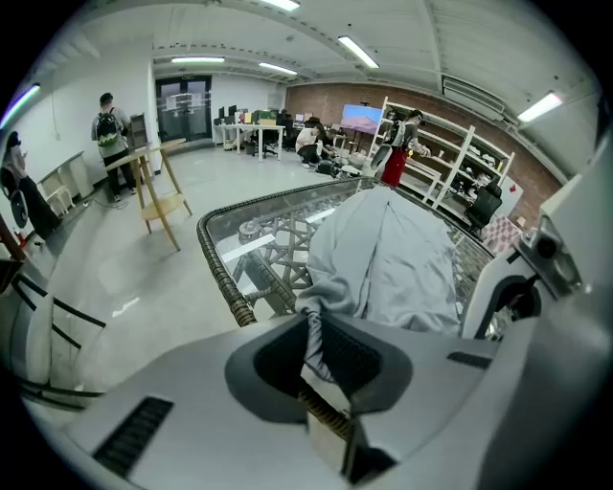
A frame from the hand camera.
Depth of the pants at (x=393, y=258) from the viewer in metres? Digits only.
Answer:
0.19
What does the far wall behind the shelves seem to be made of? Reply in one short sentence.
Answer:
It seems to be made of brick.
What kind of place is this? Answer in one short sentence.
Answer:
It is a large indoor workspace with desks, shelves and several people.
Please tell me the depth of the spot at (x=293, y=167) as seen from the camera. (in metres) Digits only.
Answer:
2.74
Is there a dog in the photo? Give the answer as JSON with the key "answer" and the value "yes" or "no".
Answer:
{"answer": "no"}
